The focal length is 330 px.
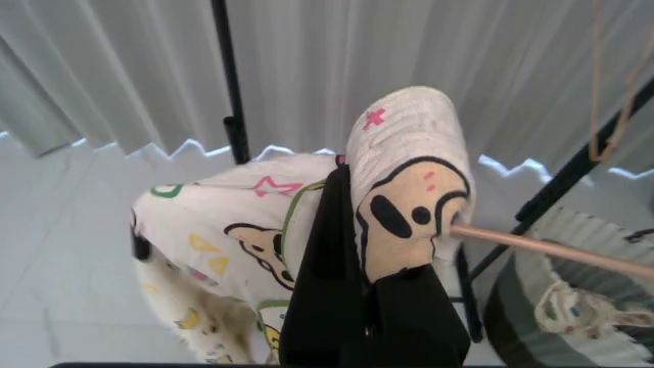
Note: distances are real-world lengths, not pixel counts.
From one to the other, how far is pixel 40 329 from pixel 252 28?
1.19 m

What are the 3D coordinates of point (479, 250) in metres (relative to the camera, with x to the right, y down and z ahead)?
(0.611, 0.258, 1.305)

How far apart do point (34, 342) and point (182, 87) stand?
98.5 centimetres

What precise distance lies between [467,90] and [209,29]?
936 mm

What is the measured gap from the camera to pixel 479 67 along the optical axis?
3.767 ft

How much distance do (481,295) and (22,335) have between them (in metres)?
1.53

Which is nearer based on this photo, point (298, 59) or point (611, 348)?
point (611, 348)

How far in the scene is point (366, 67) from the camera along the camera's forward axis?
1.20 m

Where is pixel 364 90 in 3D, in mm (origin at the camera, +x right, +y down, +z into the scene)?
(152, -366, 1278)

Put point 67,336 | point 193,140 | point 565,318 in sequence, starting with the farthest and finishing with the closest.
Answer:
point 193,140, point 67,336, point 565,318

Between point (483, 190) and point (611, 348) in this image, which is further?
point (483, 190)

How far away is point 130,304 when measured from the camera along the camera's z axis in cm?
112.6

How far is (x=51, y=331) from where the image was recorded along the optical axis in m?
1.06

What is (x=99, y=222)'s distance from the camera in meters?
1.30

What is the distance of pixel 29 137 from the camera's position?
1410mm

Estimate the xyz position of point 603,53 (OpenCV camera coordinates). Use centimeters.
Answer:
(90.4, -42.9, 106.6)

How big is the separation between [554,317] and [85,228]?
1.55 metres

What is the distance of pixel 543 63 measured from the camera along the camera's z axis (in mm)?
1114

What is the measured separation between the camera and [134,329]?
1077 mm

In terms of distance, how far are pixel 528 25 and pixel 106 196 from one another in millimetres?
1669

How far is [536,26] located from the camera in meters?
1.02

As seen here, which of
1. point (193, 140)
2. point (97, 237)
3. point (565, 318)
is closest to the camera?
point (565, 318)

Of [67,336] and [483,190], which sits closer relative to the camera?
[67,336]
